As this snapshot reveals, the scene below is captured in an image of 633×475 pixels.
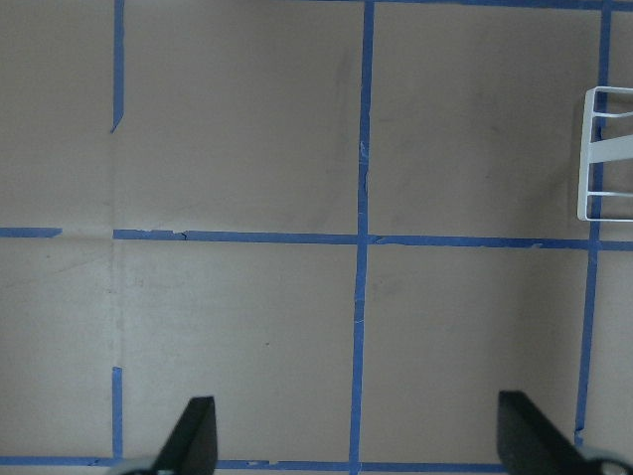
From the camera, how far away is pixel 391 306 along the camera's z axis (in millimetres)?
471

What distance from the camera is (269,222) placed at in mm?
464

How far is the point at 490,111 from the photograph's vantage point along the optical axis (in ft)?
1.502

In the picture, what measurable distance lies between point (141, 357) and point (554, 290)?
16.85 inches

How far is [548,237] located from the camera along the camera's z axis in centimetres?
46.7

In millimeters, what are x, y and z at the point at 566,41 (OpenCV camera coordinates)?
(247, -194, 453)

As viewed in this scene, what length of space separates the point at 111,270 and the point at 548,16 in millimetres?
501

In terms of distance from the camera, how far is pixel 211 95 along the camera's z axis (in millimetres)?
454

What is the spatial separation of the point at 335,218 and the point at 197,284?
155 millimetres

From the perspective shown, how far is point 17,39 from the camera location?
1.471ft

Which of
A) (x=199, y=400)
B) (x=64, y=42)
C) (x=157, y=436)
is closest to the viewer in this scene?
(x=199, y=400)

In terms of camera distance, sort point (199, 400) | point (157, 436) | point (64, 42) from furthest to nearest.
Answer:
point (157, 436), point (64, 42), point (199, 400)

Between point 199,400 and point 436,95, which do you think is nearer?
point 199,400

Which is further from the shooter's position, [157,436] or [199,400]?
[157,436]

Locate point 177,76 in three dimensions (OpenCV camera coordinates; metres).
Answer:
(-0.136, -0.158, 0.453)

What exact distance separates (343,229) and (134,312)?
227 millimetres

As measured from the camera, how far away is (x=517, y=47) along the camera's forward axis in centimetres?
45.3

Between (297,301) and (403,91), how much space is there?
0.769 ft

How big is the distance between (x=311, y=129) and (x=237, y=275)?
164 mm

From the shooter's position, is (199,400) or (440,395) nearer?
(199,400)

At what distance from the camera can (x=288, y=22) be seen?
450 millimetres

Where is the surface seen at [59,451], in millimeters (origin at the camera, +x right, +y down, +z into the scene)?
(-267, 222, 478)

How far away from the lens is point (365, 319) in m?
0.472
